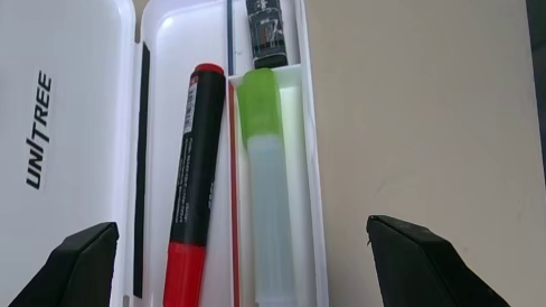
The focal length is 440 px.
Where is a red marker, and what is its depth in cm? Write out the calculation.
Position in the image: (191, 189)
Edge pixels: (176, 189), (211, 193)
Span in the image = √((211 − 176)² + (193 − 189)²) = 35 px
True span ≈ 1.7 cm
Distance = focal length × true span / span in the image = 440 × 1.7 / 35 = 21.4 cm
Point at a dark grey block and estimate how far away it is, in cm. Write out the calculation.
Position in the image: (266, 26)
Edge pixels: (250, 32), (282, 28)
Span in the image = √((282 − 250)² + (32 − 28)²) = 32 px
True span ≈ 1.6 cm
Distance = focal length × true span / span in the image = 440 × 1.6 / 32 = 22.0 cm
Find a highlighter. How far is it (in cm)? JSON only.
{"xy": [269, 195], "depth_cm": 20.2}
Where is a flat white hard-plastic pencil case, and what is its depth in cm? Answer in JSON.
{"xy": [21, 174], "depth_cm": 17.9}
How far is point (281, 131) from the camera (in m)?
0.205
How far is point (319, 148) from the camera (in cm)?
21.2
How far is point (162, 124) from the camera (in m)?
0.233
